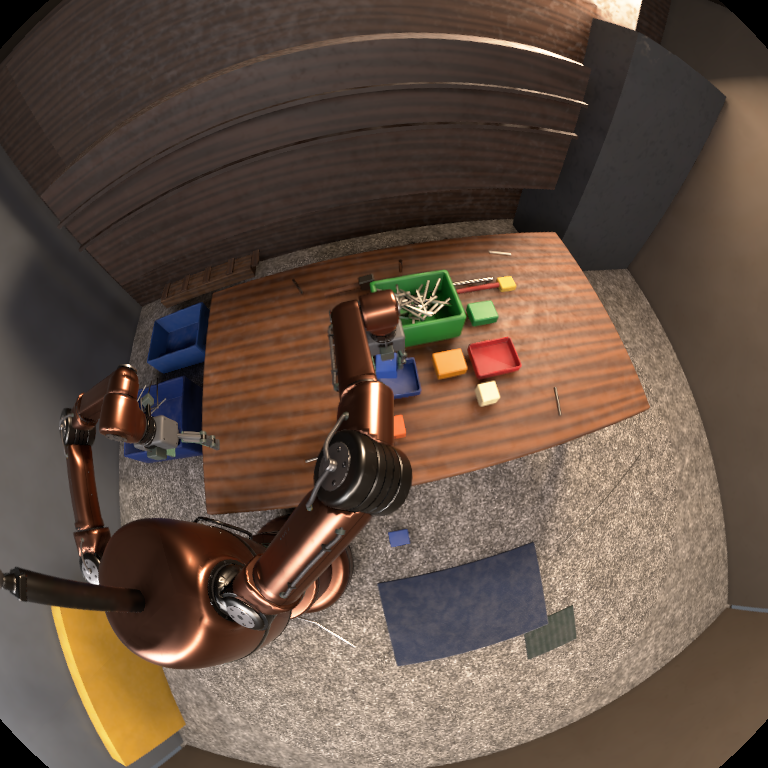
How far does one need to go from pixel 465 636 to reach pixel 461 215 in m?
2.867

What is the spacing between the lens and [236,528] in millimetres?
700

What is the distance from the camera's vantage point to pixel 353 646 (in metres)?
1.191

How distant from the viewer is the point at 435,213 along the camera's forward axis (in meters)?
2.137

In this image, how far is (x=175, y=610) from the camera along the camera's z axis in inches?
14.28

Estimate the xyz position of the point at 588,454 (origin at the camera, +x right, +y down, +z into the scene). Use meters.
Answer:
(1.207, 0.416, 1.503)

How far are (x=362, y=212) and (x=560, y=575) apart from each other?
2.686 meters

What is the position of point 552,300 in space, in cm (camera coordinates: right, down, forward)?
(68.4, -33.9, 108.8)

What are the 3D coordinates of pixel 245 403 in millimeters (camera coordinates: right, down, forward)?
(-486, 68, 1003)

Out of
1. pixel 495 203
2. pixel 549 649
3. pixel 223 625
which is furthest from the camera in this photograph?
pixel 495 203

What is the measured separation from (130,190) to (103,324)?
1.604 m

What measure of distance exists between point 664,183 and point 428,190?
1784 mm

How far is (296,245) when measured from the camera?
2175mm

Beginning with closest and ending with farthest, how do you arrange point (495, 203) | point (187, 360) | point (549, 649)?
point (549, 649), point (187, 360), point (495, 203)

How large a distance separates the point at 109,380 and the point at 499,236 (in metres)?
1.495

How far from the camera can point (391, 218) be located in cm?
212.4

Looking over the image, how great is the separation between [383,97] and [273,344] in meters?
0.976

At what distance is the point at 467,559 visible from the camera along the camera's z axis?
1360 millimetres

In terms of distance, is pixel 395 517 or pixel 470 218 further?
pixel 470 218

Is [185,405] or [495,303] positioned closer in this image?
[495,303]

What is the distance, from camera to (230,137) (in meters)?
0.708

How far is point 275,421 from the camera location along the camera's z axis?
971mm

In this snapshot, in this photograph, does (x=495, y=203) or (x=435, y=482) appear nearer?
(x=435, y=482)
